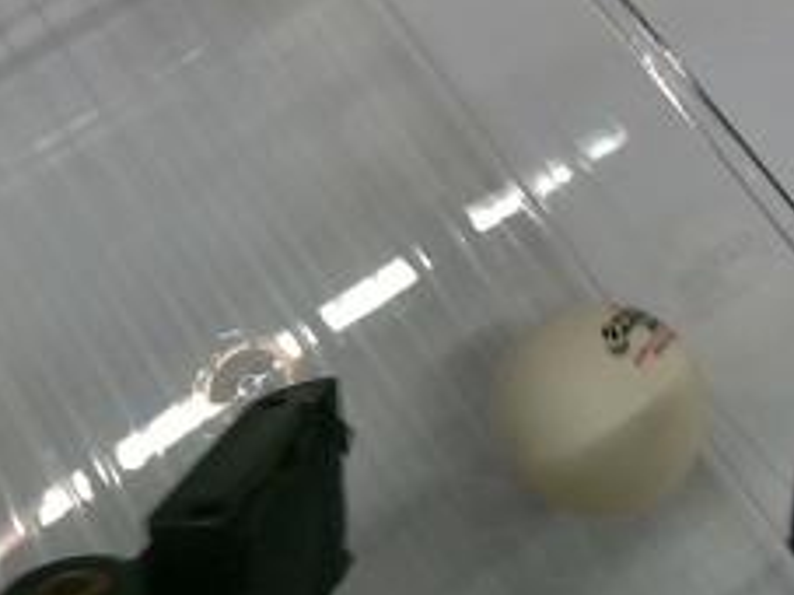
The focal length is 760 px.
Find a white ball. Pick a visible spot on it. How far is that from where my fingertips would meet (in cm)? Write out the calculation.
Where the fingertips would meet: pixel (568, 460), depth ≈ 11.4 cm
White ball: pixel (596, 407), depth ≈ 13.6 cm
Forward = object depth − fingertip depth = 13.6 − 11.4 = 2.2 cm
Right of the fingertips ≈ 0.7 cm
Down from the fingertips ≈ -0.8 cm
Straight-line distance = √(forward² + right² + down²) = √(2.2² + 0.7² + (-0.8)²) = 2.4 cm
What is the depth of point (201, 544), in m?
0.07
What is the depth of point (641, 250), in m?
0.17
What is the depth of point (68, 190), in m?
0.18
